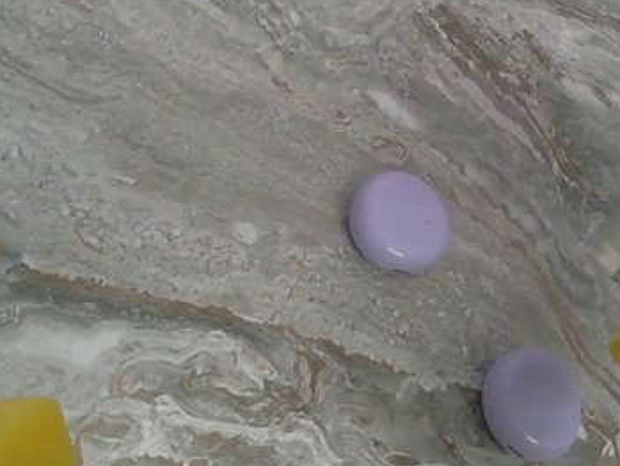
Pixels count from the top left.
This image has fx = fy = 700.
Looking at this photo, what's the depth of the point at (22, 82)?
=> 29.0 cm
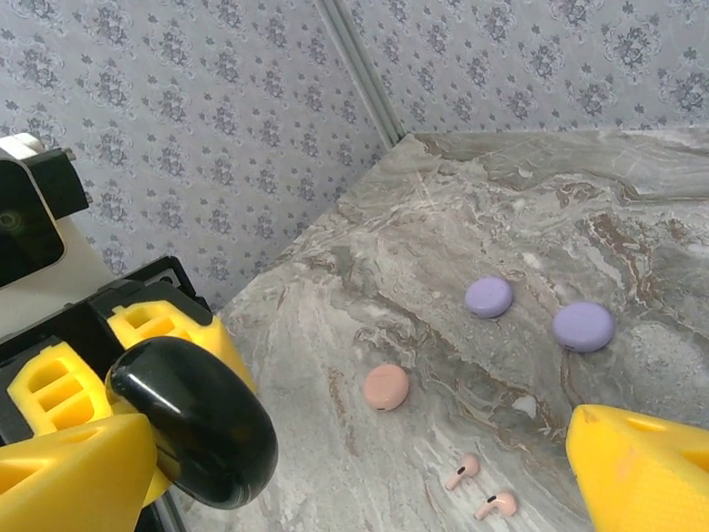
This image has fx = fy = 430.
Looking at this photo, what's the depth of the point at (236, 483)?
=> 9.8 cm
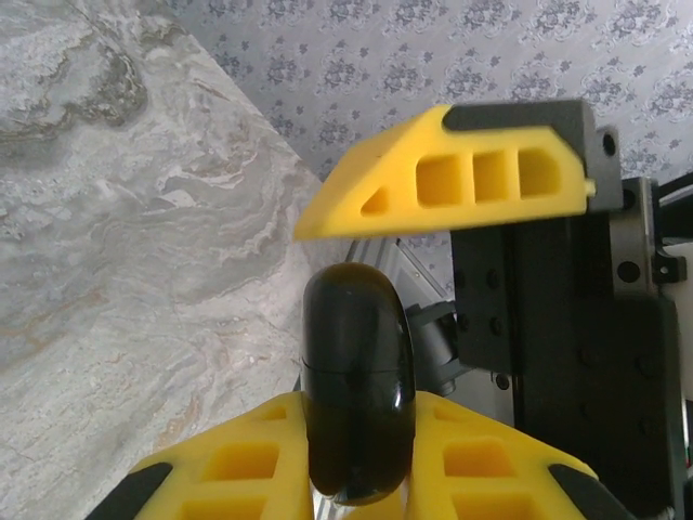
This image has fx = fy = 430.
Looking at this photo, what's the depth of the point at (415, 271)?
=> 73.2 cm
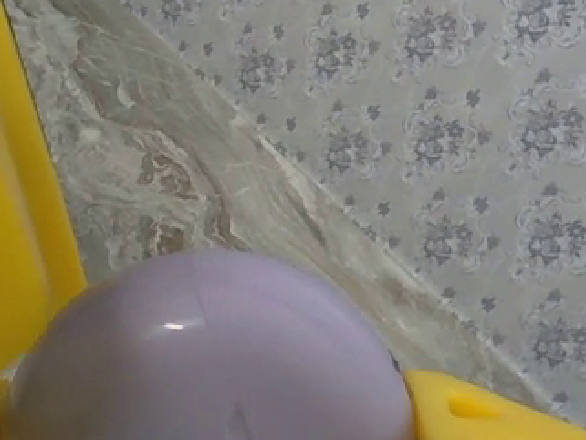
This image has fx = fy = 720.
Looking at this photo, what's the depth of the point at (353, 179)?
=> 65.8 cm
